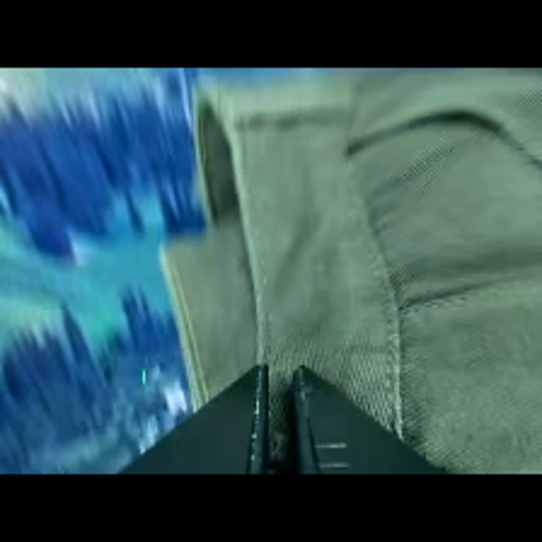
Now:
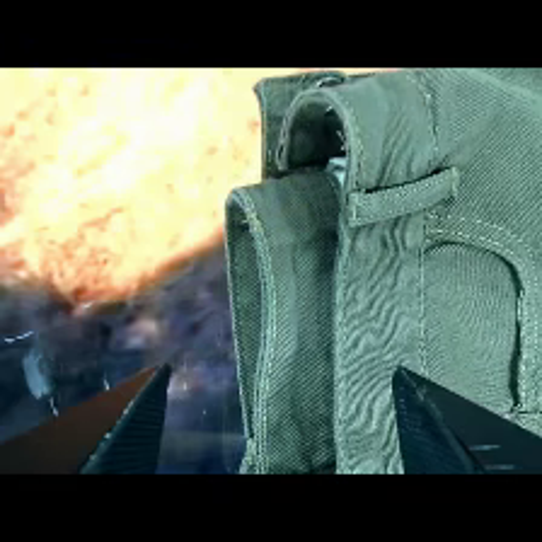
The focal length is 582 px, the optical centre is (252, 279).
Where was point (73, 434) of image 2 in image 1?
on the gripper
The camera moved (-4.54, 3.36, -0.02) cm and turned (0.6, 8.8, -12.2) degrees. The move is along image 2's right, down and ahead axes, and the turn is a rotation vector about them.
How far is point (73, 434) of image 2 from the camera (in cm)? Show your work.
Match in image 1: it moves with the camera, so can't triangulate
Depth by eye: about 8.3 cm
